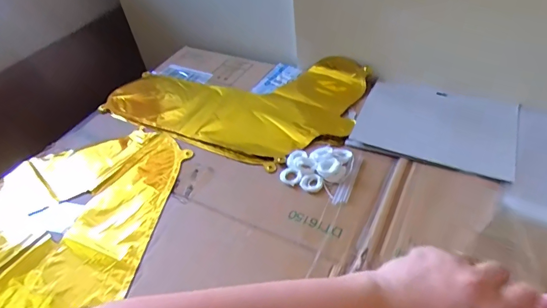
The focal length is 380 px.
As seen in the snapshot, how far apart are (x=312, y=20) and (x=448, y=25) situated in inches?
9.43

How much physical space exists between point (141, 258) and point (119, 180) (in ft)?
0.425

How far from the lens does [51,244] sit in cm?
42.9

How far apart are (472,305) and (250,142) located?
34.3 centimetres

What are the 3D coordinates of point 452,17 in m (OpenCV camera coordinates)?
(0.306, -0.233, 0.654)

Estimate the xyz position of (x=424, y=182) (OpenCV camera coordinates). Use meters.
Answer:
(0.184, 0.035, 0.466)

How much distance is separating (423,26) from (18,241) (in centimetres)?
68.2

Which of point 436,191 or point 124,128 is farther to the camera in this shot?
point 124,128

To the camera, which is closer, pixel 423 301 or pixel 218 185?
pixel 423 301

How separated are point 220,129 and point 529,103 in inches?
20.23

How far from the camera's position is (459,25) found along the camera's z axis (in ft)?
2.156

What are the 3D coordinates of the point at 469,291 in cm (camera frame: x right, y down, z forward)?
(13.4, 9.5, 26.3)

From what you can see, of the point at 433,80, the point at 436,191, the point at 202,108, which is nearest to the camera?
the point at 436,191

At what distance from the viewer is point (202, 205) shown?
470 mm

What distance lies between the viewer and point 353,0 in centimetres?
62.0

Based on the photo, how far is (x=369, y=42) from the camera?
65.4 cm

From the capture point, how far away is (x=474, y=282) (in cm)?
26.6

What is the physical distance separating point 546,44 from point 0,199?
864 mm

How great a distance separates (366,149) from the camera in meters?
0.516

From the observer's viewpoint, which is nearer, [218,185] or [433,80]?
[218,185]

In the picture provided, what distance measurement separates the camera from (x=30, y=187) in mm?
525

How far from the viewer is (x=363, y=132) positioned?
591 mm

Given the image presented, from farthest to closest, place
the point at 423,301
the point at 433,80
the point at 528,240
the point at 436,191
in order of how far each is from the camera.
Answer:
the point at 433,80
the point at 436,191
the point at 528,240
the point at 423,301
